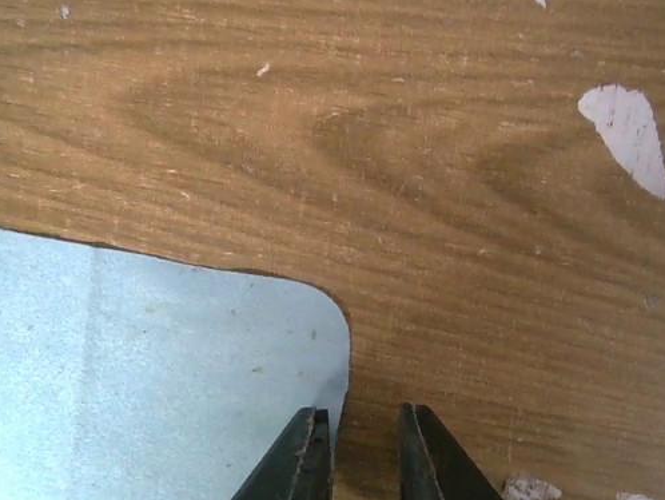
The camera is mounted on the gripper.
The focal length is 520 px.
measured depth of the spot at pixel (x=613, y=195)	8.8 centimetres
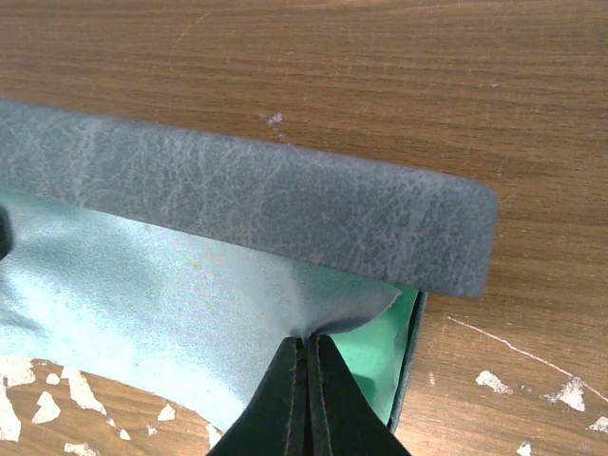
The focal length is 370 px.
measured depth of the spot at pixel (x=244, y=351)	10.0 centimetres
